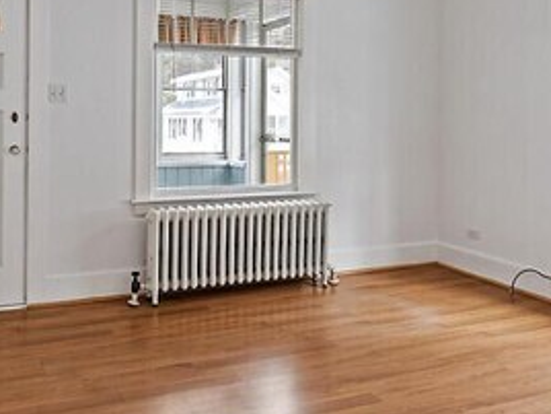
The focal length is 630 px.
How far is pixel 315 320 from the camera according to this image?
402 centimetres

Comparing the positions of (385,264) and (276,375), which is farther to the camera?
(385,264)

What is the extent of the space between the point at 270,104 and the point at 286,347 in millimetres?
2034

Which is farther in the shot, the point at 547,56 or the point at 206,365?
the point at 547,56

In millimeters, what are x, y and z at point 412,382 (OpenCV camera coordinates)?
(628, 799, 3179)

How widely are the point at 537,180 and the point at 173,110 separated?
2599 mm

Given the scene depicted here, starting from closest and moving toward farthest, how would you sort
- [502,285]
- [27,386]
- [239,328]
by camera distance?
[27,386]
[239,328]
[502,285]

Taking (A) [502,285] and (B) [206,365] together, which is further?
(A) [502,285]

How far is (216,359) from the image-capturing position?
3368 mm

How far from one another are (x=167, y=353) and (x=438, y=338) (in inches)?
59.7

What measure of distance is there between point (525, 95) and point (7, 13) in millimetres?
3569

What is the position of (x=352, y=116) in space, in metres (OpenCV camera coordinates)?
(0.60, -0.73, 5.01)

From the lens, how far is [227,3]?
448cm

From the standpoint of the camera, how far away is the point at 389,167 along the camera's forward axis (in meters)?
5.23

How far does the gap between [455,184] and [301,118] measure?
56.6 inches

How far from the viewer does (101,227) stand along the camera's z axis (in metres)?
4.21

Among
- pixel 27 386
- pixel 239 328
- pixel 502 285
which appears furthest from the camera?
pixel 502 285

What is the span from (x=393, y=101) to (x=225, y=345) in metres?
2.58

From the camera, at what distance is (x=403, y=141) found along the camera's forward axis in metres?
5.26

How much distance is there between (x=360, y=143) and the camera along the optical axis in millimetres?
5076

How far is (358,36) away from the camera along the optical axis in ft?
16.2

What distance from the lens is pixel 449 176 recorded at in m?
5.35

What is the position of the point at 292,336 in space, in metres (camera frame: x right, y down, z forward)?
(0.08, 0.71, 3.72)
